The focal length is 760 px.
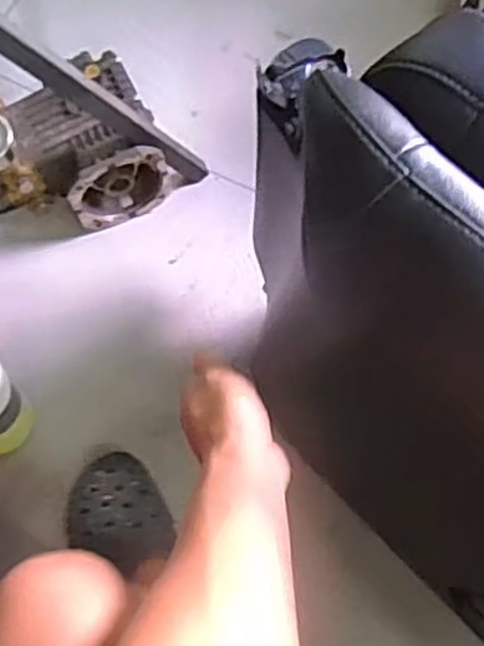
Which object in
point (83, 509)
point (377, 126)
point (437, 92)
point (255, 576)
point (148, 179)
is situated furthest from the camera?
point (148, 179)

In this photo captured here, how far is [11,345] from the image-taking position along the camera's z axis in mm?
973

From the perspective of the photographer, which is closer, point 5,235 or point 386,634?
point 386,634

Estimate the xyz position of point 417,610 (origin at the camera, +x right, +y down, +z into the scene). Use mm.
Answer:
(204, 336, 868)

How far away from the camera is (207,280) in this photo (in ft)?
3.35

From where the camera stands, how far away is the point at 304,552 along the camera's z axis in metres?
0.87

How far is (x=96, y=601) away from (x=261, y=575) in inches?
3.68

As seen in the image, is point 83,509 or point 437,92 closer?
point 437,92

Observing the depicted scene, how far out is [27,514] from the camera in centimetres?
92.0

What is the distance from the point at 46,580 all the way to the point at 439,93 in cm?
41.5

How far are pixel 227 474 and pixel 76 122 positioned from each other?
0.66 metres

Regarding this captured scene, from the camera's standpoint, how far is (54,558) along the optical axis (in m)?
0.43

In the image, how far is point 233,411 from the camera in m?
0.50

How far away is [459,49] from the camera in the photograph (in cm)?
54.8

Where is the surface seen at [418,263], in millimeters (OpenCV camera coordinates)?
(110, -36, 479)

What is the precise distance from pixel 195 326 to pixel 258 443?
0.52 meters

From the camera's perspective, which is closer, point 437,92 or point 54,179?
point 437,92

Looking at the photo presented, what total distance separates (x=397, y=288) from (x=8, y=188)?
0.67 m

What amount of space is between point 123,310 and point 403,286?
577 mm

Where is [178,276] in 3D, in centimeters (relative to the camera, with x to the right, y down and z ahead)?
(-8.5, -5.9, 102.2)

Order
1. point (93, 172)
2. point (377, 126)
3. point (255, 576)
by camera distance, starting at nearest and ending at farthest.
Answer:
1. point (255, 576)
2. point (377, 126)
3. point (93, 172)

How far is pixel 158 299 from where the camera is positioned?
101.1 centimetres

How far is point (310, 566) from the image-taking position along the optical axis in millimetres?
868
